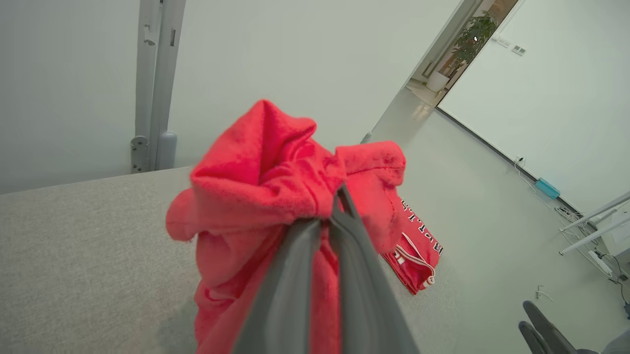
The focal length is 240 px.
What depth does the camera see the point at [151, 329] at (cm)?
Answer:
22.4 cm
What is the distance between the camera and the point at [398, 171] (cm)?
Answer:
14.7 cm
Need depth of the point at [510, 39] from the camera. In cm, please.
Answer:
324.6 cm
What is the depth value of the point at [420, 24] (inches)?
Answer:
37.2 in
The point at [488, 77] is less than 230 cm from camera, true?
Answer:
Nope
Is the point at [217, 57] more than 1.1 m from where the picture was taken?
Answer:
Nope
